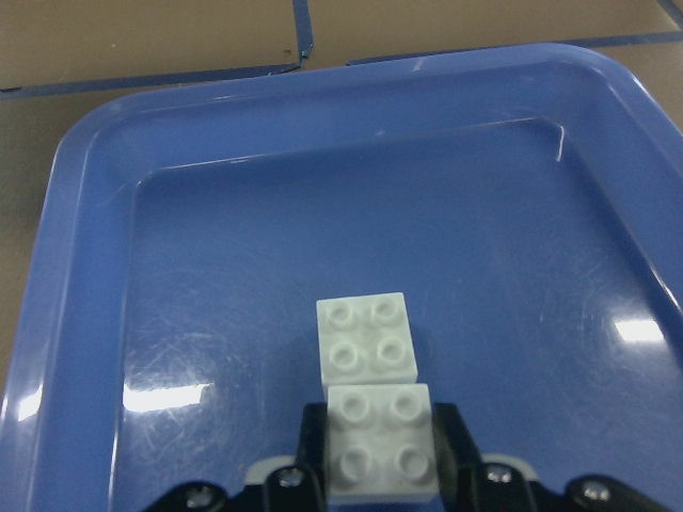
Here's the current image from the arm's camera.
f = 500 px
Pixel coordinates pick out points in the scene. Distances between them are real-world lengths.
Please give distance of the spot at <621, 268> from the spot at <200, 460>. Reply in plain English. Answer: My estimate is 181mm.
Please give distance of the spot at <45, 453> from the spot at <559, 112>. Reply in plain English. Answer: My estimate is 261mm.
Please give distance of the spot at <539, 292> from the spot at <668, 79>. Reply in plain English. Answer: My estimate is 177mm.
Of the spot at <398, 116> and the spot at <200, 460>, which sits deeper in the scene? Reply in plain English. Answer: The spot at <398, 116> is the farther one.
